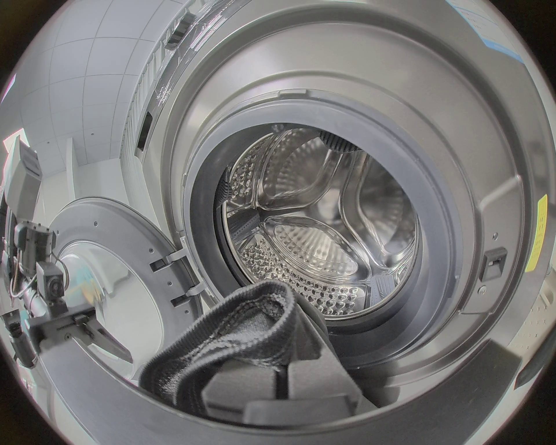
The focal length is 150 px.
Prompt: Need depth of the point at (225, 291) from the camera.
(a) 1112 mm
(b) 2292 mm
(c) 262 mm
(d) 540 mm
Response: c

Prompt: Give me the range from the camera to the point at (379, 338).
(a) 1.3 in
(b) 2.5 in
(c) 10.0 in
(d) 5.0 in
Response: d

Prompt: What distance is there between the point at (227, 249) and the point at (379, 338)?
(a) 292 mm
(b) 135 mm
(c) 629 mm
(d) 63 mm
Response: a

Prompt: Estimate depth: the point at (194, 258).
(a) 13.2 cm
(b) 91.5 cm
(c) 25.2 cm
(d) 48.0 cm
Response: c

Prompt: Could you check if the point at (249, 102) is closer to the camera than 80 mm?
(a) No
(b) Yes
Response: a

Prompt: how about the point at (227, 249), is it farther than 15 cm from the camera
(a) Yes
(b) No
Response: a

